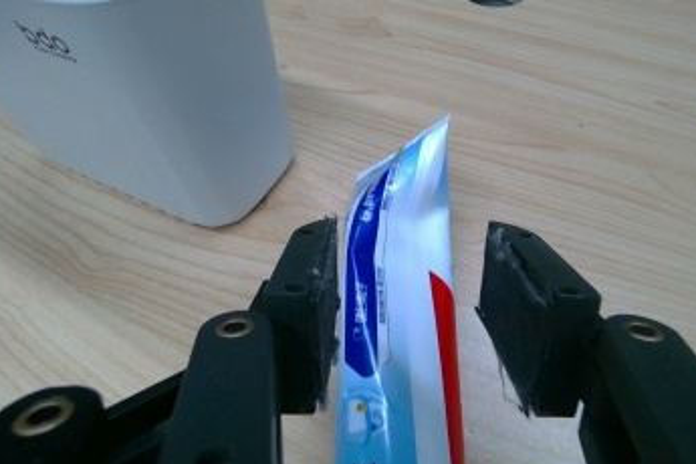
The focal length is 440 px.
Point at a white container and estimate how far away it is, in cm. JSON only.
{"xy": [134, 83], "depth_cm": 14.0}
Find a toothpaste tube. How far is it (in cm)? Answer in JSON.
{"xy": [400, 438], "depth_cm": 12.2}
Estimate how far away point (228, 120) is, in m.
0.173
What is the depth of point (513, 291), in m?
0.087
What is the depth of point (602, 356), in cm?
6.8
